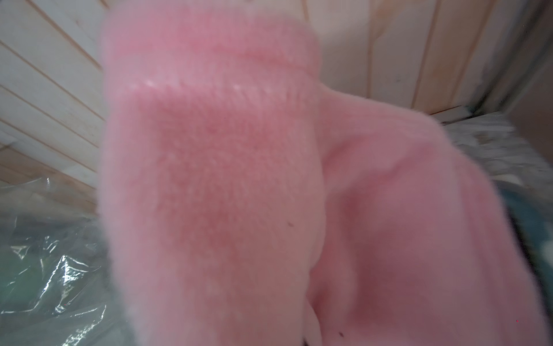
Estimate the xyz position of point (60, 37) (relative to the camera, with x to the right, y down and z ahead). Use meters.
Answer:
(-0.244, -0.148, 0.229)

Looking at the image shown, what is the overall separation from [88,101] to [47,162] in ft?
0.849

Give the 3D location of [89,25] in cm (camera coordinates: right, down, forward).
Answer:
(-19.9, -15.3, 21.7)

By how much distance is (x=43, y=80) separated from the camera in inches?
10.80

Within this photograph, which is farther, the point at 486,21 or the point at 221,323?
the point at 486,21

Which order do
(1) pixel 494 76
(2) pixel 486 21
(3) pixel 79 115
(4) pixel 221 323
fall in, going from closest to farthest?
(4) pixel 221 323 → (2) pixel 486 21 → (1) pixel 494 76 → (3) pixel 79 115

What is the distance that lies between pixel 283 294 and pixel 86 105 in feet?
1.315

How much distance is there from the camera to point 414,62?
9.40 inches

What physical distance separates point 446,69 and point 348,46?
14.0 cm

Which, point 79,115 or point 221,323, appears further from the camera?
point 79,115

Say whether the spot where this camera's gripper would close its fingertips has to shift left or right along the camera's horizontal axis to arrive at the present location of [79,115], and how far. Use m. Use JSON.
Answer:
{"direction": "left", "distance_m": 0.313}

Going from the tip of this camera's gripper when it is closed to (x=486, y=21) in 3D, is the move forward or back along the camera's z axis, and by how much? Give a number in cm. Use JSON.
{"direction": "forward", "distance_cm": 11.0}

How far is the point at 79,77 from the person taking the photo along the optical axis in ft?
0.882

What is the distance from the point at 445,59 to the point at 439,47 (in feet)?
0.071

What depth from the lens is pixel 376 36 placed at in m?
0.213

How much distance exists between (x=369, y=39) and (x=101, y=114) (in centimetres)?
40.4

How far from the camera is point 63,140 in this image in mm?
371

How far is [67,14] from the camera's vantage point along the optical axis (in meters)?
0.209

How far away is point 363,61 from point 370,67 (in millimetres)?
13

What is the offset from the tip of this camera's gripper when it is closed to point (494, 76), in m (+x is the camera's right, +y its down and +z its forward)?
(0.302, -0.167, 0.161)

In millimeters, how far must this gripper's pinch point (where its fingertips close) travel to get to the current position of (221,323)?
43

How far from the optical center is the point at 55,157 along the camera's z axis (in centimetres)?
41.4

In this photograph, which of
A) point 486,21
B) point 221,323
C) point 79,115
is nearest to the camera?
point 221,323

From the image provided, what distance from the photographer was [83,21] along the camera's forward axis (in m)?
0.215

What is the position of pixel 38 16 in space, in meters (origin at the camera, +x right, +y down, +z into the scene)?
(-0.251, -0.159, 0.212)

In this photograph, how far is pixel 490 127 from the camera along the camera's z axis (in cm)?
27.7
